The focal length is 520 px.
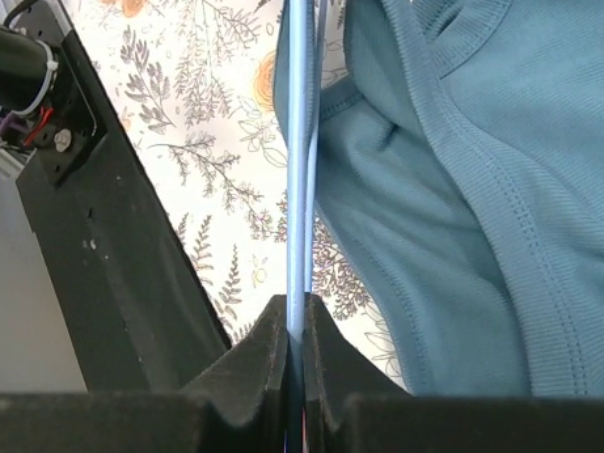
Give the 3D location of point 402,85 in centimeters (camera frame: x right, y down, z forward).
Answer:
(4.3, -6.0, 22.0)

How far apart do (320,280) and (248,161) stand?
8.9 centimetres

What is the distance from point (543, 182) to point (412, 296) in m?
0.072

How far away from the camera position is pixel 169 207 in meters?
0.338

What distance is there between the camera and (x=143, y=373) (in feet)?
1.067

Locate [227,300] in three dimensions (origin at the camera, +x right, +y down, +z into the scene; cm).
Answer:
(-4.3, 4.3, 29.8)

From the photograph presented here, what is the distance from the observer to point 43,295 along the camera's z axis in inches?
15.83

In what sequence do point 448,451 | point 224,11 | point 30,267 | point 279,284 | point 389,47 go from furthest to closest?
point 30,267, point 224,11, point 279,284, point 389,47, point 448,451

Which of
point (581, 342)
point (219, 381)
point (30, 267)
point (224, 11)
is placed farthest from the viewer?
point (30, 267)

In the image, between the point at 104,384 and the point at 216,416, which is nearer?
the point at 216,416

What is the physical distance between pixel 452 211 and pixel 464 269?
1.01 inches

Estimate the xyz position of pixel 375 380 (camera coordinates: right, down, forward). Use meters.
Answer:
(0.012, 0.026, 0.085)

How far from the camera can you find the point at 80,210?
395 millimetres

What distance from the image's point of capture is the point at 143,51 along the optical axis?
384mm

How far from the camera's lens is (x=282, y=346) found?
10.2cm

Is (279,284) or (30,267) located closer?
(279,284)

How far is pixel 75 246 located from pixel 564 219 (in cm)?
33.5

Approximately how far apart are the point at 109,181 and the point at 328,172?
0.666ft

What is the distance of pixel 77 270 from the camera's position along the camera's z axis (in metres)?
0.383

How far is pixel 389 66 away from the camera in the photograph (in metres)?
0.222

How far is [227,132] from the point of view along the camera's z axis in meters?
0.322

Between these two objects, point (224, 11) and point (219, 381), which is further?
point (224, 11)

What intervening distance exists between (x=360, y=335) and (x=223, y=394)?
178mm
